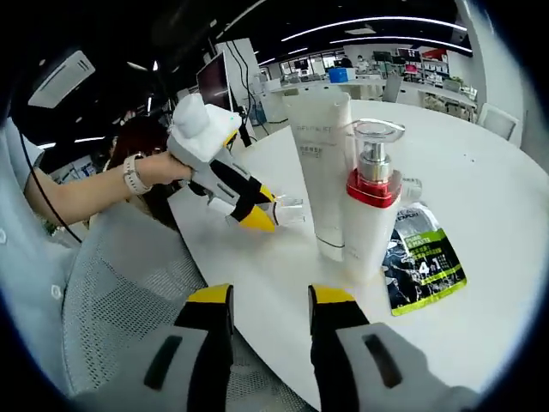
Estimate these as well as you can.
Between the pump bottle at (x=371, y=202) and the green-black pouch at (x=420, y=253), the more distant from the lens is the green-black pouch.
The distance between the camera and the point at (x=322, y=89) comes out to 2242 mm.
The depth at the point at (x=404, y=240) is 189 mm.
